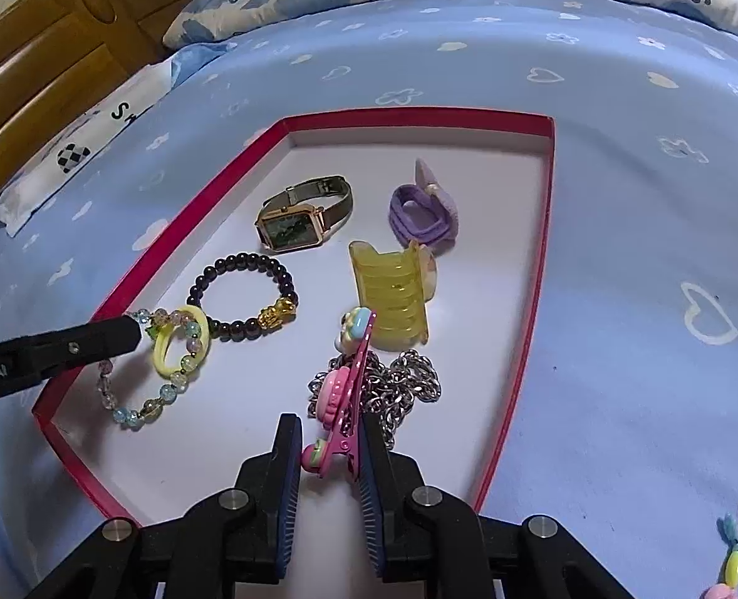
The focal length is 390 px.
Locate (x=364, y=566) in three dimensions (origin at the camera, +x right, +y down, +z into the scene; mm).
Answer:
(1, 86, 104)

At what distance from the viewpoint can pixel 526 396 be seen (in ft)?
0.43

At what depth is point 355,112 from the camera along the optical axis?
26.8 centimetres

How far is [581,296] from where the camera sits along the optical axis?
151 mm

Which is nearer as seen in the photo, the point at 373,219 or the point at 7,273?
the point at 373,219

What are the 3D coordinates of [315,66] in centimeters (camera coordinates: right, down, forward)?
(-6.4, -32.1, 45.6)

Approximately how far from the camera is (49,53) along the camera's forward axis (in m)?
0.66

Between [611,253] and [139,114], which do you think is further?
[139,114]

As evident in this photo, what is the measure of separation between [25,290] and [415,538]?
18.98 inches

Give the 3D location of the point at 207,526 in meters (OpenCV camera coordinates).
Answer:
(-0.032, 0.046, 0.063)

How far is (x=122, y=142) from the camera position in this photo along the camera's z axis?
57.7 cm

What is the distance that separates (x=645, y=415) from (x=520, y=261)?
3.54 inches

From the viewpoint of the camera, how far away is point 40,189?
54.6 cm

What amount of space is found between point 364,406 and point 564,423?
7.4cm

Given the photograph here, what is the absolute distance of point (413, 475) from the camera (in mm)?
89

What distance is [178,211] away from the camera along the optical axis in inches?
11.78

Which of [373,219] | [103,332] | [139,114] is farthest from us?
[139,114]

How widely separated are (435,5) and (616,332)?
709 mm

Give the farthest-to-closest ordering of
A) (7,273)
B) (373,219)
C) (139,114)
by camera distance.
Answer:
(139,114) > (7,273) > (373,219)

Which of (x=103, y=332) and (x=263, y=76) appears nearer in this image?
(x=103, y=332)

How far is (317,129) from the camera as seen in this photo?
0.29 metres

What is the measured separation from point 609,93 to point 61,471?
1.604 ft

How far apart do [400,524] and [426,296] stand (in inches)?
4.12
